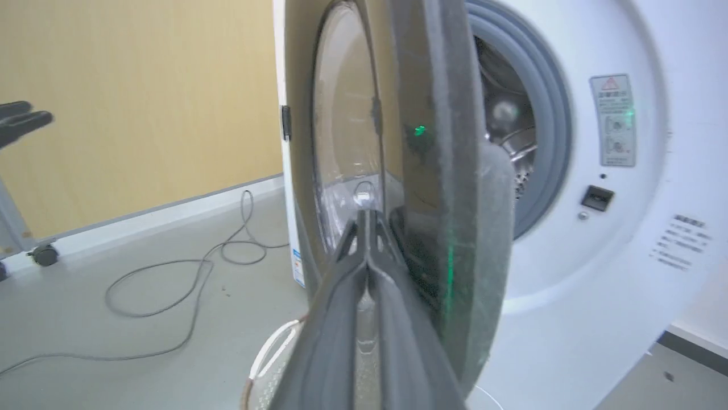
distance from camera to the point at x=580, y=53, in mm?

Around 240 mm.

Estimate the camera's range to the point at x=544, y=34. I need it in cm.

Around 25.2 cm.

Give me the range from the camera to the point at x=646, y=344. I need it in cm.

Around 26.4 cm.

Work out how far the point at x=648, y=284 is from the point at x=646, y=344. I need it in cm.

Around 7.2 cm.

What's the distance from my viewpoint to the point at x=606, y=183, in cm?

Around 26.0 cm.

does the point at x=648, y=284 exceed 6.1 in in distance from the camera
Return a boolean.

True

